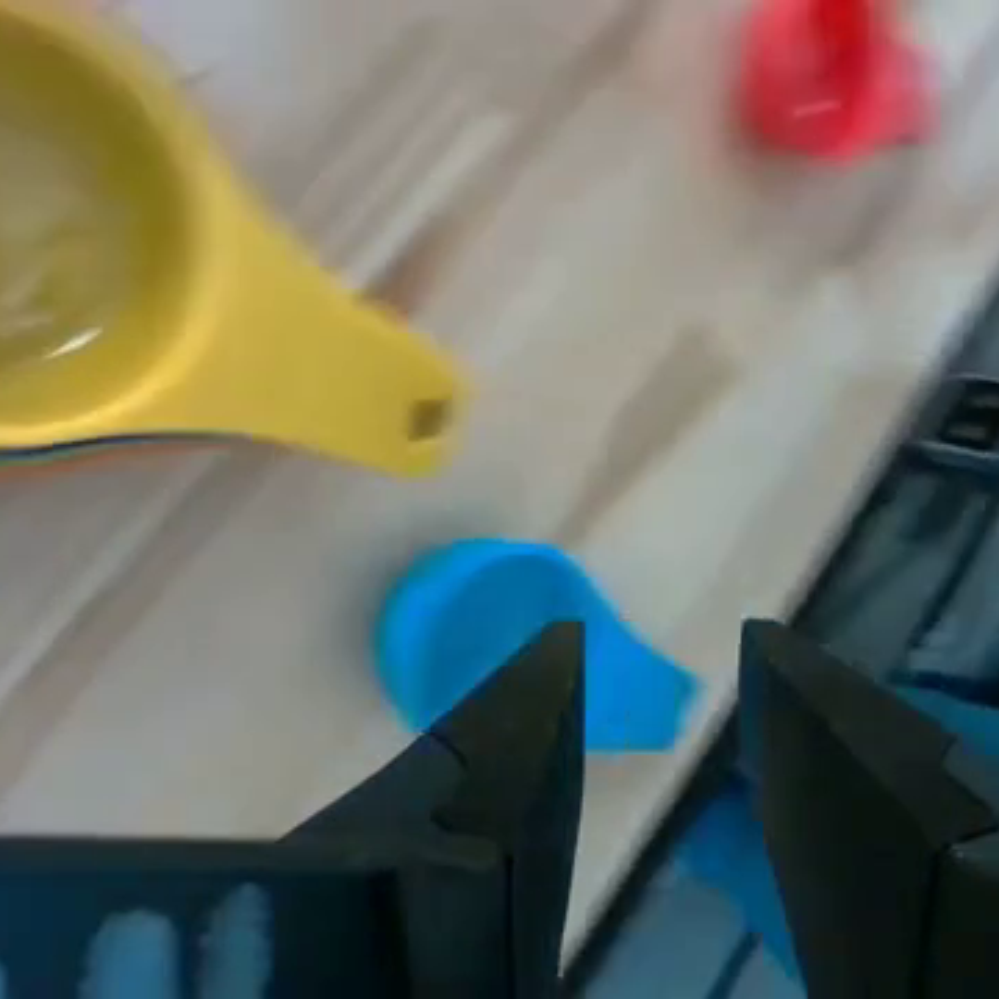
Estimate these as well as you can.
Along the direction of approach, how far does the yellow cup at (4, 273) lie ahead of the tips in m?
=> about 0.068 meters
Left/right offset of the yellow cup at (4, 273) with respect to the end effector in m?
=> left by 0.116 meters
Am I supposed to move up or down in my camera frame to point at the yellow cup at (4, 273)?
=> up
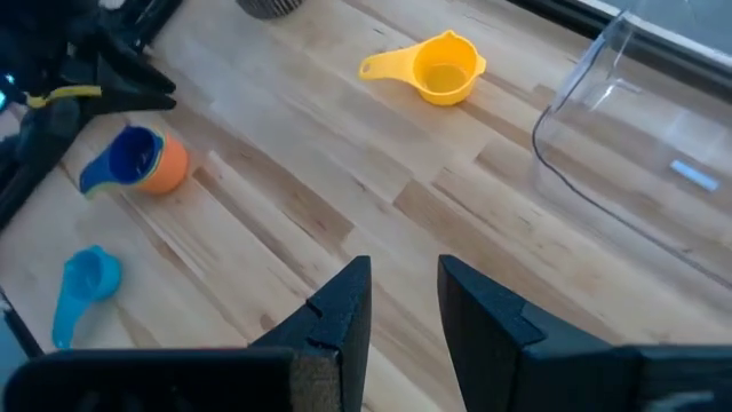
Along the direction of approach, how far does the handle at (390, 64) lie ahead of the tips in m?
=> about 0.349 meters
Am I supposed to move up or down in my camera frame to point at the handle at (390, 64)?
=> up
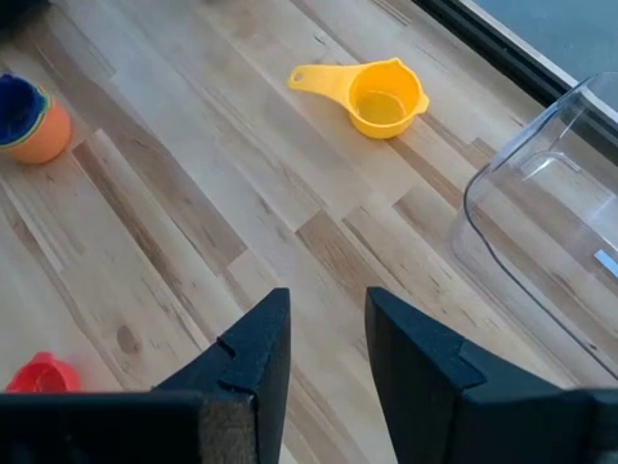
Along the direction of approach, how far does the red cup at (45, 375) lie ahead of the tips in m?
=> about 0.223 meters
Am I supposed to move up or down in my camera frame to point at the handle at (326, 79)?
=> up
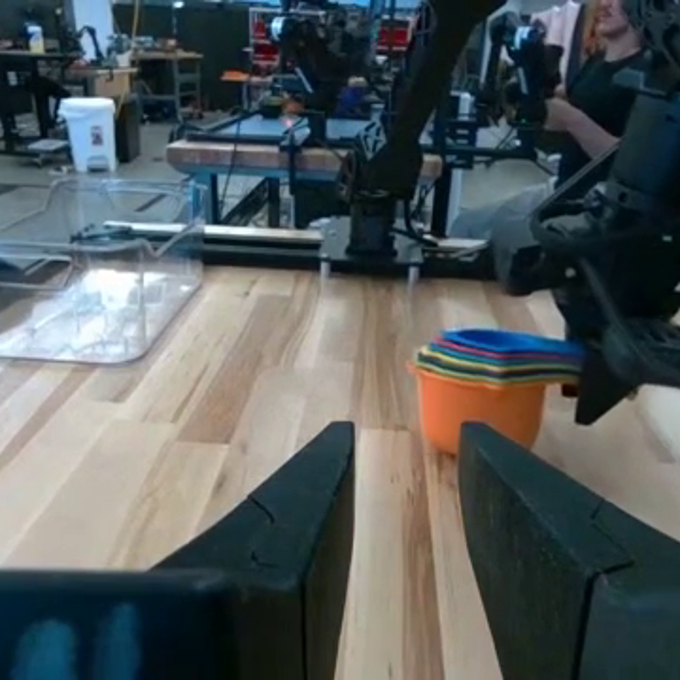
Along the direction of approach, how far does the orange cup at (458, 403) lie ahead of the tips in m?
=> about 0.250 meters
